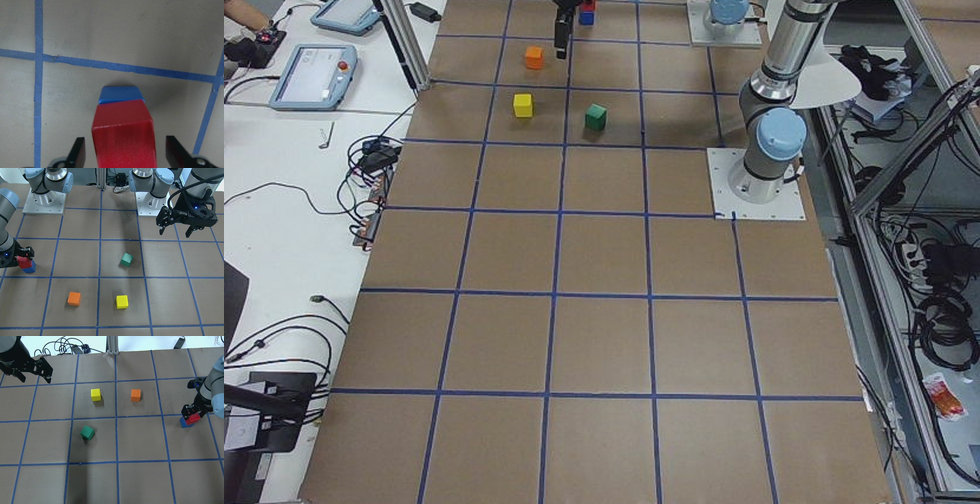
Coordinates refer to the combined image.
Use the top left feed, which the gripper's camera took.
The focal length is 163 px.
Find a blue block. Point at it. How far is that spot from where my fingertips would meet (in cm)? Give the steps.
Where the fingertips would meet: at (124, 142), depth ≈ 16.0 cm
Blue block: at (121, 94), depth ≈ 18.8 cm
Forward = object depth − fingertip depth = 18.8 − 16.0 = 2.8 cm
Right of the fingertips ≈ -0.2 cm
Down from the fingertips ≈ -4.5 cm
Straight-line distance = √(forward² + right² + down²) = √(2.8² + (-0.2)² + (-4.5)²) = 5.3 cm
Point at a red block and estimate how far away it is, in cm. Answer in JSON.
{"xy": [122, 134], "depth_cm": 13.1}
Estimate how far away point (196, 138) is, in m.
0.239
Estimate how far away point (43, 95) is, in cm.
22.4
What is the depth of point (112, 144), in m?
0.132
